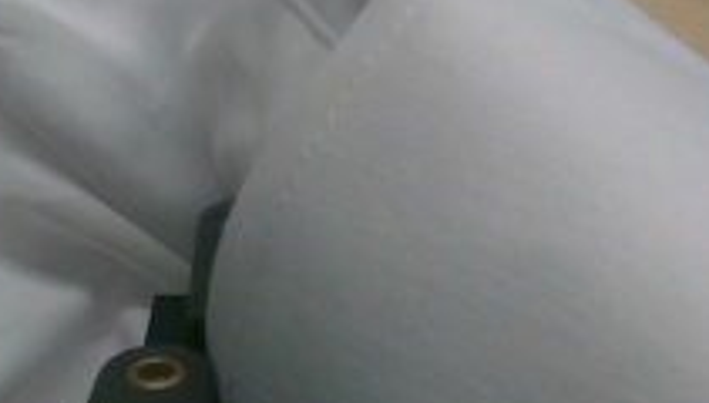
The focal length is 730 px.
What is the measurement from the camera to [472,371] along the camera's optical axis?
0.063m

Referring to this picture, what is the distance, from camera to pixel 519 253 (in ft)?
0.209

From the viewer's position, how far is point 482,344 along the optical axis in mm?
63

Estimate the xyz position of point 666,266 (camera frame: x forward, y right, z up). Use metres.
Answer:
(0.061, 0.024, -0.005)

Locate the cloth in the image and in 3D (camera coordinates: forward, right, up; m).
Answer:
(529, 297), at (0.063, 0.014, -0.008)

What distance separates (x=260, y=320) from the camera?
73 mm

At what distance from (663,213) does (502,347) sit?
0.017 meters

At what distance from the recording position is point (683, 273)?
6.0cm

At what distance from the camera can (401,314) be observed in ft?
0.216

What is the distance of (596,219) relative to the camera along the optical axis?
6.3cm

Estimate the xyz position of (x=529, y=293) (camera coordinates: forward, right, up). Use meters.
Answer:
(0.063, 0.014, -0.008)

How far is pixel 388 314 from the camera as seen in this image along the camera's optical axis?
0.066 metres
